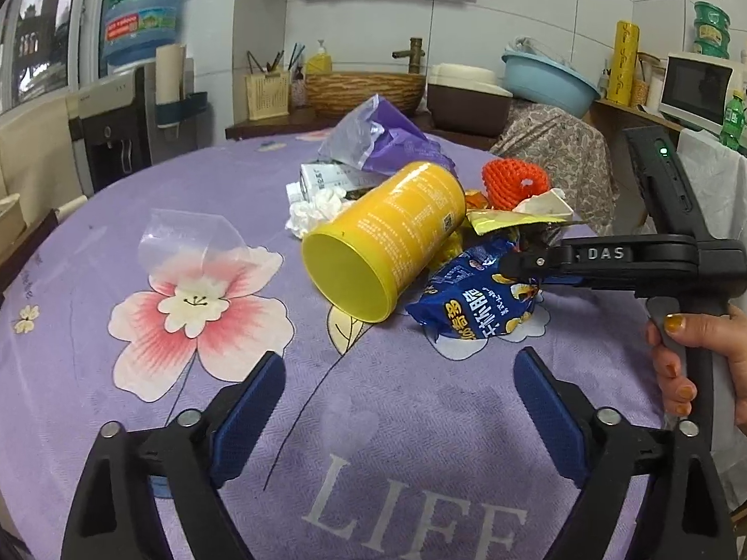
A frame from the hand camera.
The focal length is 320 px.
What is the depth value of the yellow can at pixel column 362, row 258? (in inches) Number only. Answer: 6.5
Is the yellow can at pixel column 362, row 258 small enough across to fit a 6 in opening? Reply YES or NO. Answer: YES
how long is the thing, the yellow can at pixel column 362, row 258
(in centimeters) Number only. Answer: 12.5
